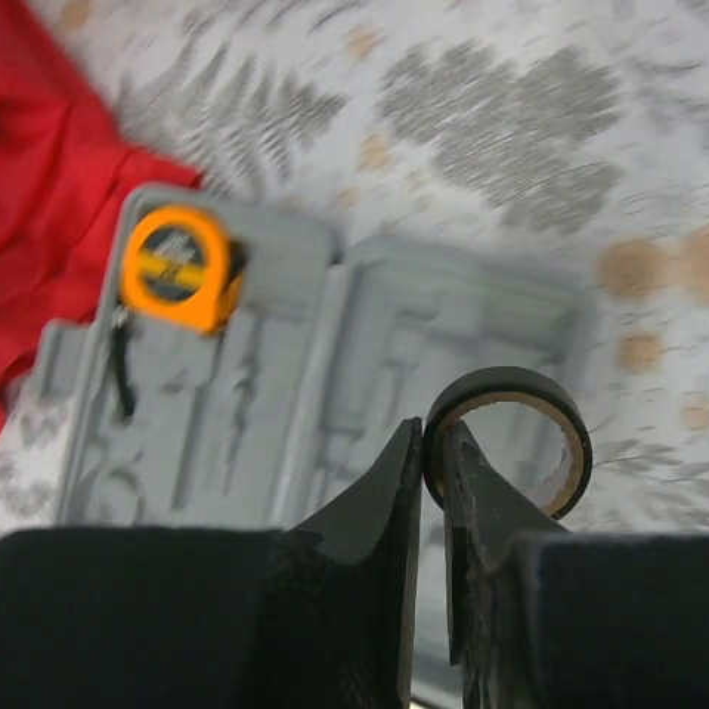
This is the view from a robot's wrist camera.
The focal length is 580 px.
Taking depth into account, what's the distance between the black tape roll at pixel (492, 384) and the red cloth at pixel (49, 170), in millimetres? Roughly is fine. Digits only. 312
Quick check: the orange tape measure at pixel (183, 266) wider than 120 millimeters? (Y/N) N.
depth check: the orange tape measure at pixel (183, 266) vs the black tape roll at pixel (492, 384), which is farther orange tape measure
